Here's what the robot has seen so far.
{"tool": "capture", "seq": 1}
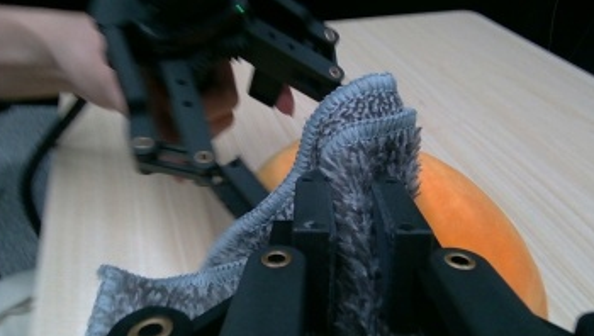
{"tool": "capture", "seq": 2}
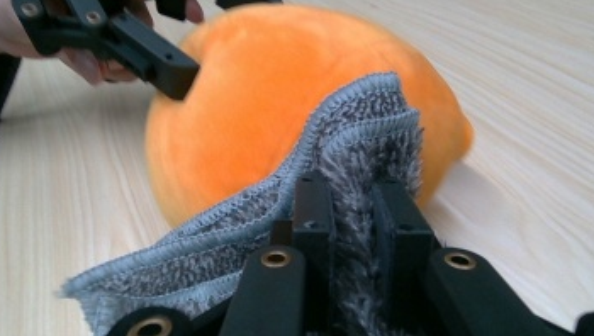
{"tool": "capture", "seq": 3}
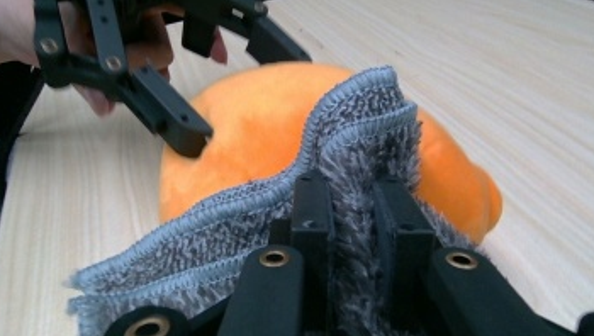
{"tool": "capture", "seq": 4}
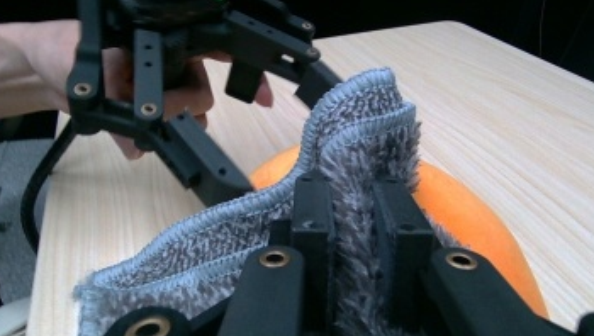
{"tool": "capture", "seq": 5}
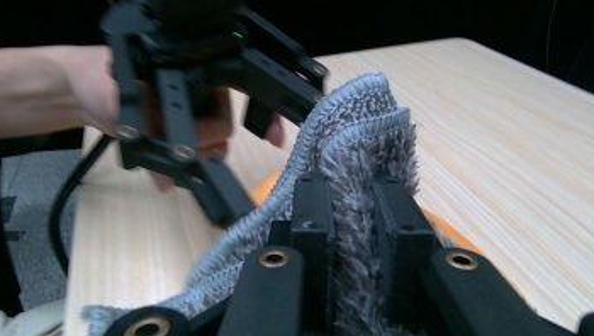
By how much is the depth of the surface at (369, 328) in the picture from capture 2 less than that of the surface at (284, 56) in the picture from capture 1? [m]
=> 0.09
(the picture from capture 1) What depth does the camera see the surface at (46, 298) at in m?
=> 0.21
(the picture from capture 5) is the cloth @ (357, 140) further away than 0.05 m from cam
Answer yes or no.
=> yes
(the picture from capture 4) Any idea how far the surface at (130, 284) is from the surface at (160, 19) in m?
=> 0.12
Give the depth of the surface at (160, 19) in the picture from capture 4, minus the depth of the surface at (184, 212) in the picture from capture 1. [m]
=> -0.09
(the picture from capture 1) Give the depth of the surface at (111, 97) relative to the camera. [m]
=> 0.22
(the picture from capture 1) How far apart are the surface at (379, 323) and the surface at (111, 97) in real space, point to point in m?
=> 0.20
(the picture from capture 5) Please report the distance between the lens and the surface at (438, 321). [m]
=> 0.06
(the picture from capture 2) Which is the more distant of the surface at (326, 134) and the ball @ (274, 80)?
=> ball @ (274, 80)
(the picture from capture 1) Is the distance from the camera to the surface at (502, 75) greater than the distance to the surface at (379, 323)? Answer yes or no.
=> yes
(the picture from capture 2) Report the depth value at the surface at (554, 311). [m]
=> 0.14
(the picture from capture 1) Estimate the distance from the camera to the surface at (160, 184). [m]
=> 0.28
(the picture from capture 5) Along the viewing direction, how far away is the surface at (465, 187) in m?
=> 0.32
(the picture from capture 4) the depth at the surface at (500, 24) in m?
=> 1.40
